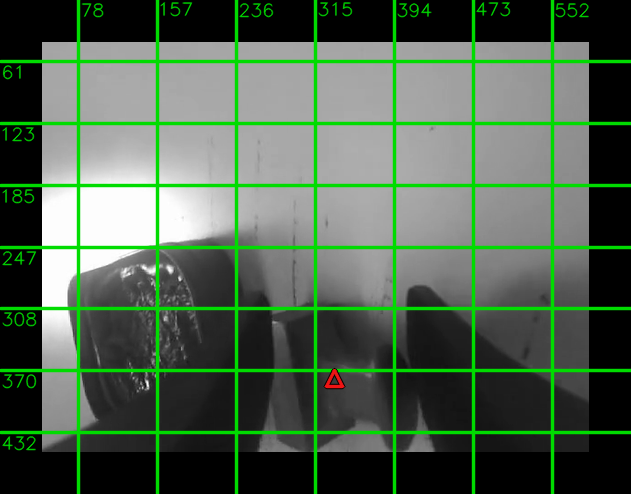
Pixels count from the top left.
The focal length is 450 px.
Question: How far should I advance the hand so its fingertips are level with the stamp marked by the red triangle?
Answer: About 0.6 cm.

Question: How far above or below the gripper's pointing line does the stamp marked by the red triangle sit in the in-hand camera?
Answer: Down 1.8 cm.

